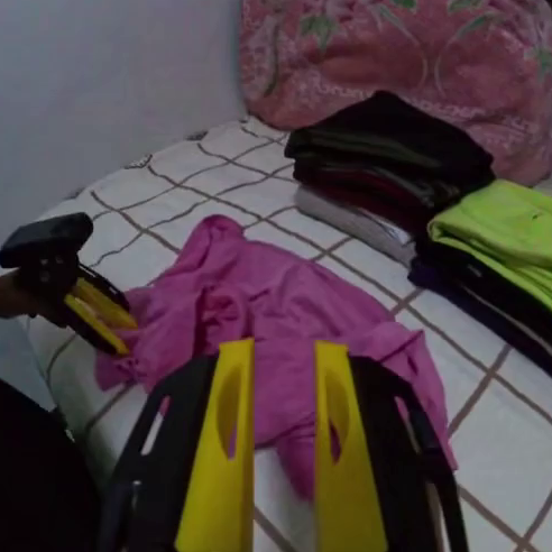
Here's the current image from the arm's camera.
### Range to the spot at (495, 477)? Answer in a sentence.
The z-distance from the camera to the spot at (495, 477) is 300 millimeters.

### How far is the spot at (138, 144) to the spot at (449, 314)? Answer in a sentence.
The spot at (138, 144) and the spot at (449, 314) are 1148 millimeters apart.

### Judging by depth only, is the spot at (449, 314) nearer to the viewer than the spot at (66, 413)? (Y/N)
N

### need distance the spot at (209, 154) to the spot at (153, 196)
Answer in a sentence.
Measured in 3D, the distance from the spot at (209, 154) to the spot at (153, 196) is 332 millimeters.

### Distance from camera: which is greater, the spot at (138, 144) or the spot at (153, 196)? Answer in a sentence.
Of the two, the spot at (138, 144) and the spot at (153, 196), the farther is the spot at (138, 144).

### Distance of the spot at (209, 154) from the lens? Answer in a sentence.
The camera's distance to the spot at (209, 154) comes out to 1188 millimeters.

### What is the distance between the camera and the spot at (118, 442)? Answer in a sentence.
The photo places the spot at (118, 442) at a depth of 391 millimeters.

